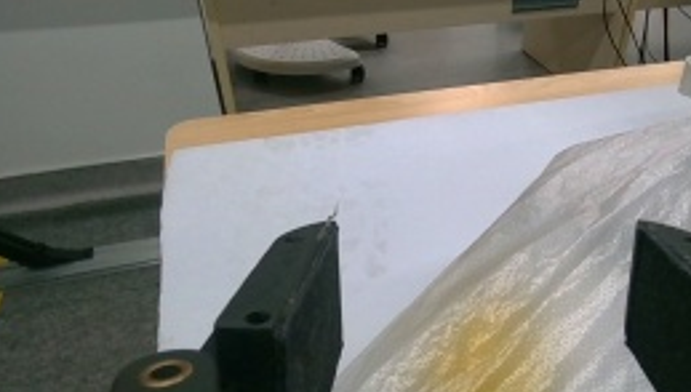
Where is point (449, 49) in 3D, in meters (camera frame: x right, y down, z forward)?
(0.413, -0.574, 2.277)

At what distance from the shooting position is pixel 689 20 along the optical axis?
5.732 feet

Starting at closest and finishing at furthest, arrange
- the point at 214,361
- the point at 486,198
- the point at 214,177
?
the point at 214,361
the point at 486,198
the point at 214,177

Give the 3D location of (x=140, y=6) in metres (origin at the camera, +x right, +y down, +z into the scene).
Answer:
(-0.440, -0.410, 1.360)

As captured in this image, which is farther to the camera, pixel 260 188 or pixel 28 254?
pixel 28 254

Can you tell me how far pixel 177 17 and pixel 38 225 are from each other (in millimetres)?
590

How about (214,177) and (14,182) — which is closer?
(214,177)

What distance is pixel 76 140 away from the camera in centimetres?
149.4

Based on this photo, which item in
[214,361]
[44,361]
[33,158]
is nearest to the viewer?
[214,361]

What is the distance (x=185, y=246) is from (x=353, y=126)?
18.3 cm

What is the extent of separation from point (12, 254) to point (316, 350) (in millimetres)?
1383

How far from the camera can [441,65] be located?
2.149 metres

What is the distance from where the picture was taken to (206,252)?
1.208ft

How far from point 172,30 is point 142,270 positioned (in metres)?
0.545

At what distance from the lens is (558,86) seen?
1.839 feet

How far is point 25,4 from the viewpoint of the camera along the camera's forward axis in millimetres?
1313

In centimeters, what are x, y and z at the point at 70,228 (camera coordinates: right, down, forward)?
(-63.5, 7.9, 144.9)

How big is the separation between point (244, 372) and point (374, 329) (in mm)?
238

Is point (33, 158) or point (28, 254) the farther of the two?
point (33, 158)

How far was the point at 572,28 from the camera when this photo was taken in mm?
1867

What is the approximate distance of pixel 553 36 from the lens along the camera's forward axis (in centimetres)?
199.4

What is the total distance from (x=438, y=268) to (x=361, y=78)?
178.1 cm

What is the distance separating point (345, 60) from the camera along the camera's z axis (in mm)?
1995
